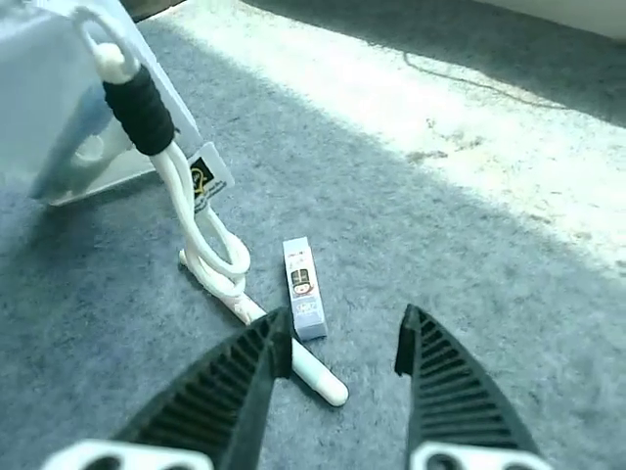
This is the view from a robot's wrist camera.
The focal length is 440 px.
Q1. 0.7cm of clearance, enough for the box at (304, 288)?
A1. no

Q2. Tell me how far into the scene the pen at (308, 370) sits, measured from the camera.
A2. approximately 23.0cm

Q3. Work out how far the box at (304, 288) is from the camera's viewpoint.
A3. approximately 25.5cm

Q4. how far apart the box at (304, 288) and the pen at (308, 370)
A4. approximately 4.7cm

